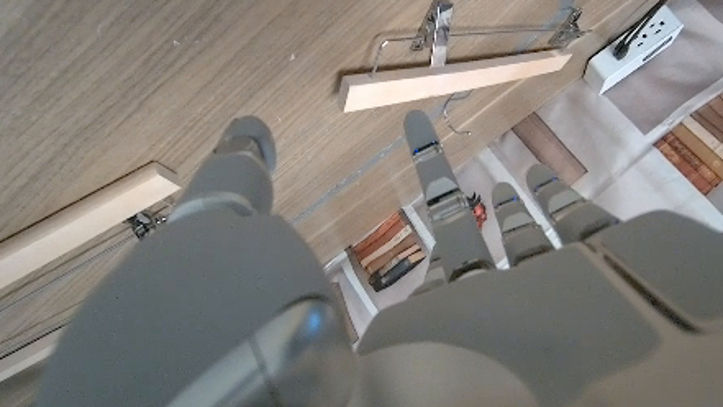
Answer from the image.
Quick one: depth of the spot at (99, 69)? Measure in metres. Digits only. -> 0.215
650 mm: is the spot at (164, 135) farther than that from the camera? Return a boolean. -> False
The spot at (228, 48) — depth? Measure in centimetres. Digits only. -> 23.6
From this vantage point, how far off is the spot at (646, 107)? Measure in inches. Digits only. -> 21.3
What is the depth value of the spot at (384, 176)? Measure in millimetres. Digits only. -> 545
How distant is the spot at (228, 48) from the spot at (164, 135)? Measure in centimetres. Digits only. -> 8.1
